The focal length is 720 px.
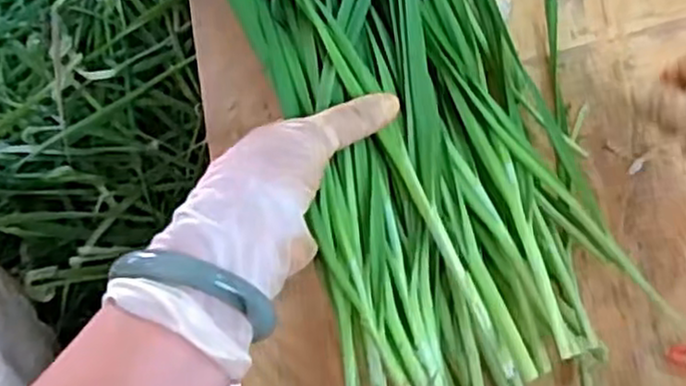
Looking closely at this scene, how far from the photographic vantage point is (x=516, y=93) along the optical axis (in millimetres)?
418

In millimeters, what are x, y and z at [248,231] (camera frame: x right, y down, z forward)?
(-37, 14, 314)

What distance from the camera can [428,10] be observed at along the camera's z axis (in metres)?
0.422

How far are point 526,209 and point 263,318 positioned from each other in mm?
145

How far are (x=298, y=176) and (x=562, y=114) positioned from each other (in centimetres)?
18.1

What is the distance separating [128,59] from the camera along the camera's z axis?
685 mm

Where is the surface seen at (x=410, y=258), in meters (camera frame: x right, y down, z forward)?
(0.036, 0.031, 0.363)

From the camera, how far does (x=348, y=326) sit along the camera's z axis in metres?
0.343

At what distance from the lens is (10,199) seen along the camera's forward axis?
2.365ft

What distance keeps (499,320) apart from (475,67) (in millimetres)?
150

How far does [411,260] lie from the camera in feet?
1.187

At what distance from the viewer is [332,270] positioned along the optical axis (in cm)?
34.6

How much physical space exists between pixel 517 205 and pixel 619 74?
132mm

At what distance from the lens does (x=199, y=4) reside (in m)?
0.495

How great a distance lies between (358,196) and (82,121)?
0.403 m

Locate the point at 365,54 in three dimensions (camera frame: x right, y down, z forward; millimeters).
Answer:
(14, -79, 398)

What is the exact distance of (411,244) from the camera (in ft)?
1.198
